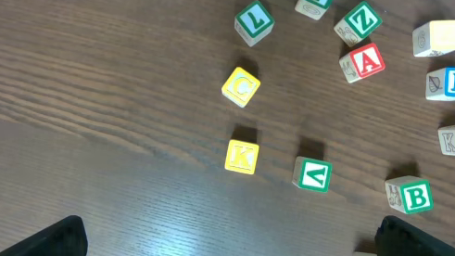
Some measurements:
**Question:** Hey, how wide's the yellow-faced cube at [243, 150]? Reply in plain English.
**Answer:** 2.9 centimetres, roughly.

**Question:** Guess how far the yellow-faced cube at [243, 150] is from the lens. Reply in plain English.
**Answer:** I'd say 30.2 centimetres.

